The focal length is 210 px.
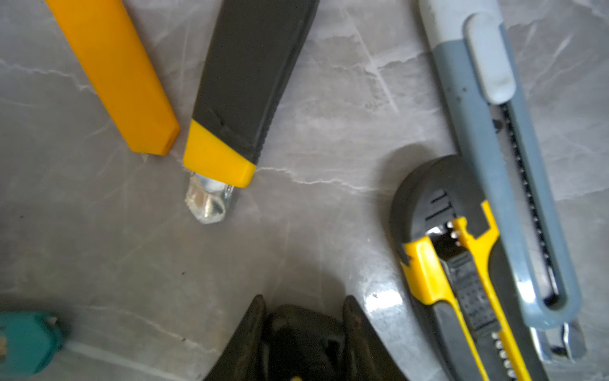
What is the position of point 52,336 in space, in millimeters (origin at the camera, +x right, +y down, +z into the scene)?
(-109, 60, 92)

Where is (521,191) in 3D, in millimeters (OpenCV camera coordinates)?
(92, 1, 90)

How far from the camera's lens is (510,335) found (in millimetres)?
83

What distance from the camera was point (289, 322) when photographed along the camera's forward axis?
0.279ft

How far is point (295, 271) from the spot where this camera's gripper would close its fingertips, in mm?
15

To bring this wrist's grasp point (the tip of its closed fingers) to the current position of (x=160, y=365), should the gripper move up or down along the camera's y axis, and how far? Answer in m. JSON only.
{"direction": "down", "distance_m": 0.026}

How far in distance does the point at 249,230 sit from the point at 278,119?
0.164 ft

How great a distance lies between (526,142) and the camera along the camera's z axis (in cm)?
8.7

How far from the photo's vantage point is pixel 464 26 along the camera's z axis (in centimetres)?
8.5

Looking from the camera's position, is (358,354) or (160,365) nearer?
(358,354)

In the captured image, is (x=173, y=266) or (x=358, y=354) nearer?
(x=358, y=354)

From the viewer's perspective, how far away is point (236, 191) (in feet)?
0.325

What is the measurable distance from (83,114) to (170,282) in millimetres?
84

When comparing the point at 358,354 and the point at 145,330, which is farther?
the point at 145,330

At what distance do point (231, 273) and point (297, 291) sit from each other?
1.23 inches

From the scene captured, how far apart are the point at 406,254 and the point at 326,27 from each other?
100mm

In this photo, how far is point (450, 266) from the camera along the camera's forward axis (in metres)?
0.081

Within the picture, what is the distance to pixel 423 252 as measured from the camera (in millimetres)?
81

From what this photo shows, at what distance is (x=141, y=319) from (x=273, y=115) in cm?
10.7

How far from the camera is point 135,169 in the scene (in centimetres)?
9.9

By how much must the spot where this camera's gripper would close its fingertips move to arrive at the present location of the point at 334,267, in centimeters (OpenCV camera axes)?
(1.4, -1.6, 0.3)

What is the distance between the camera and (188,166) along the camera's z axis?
8.9 cm

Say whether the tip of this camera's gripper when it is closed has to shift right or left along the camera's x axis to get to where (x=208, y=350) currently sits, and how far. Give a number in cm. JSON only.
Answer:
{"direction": "left", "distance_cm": 4.4}

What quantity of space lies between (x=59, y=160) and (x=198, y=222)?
2.77 inches

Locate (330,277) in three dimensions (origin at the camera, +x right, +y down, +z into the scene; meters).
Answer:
(0.013, 0.039, 0.098)
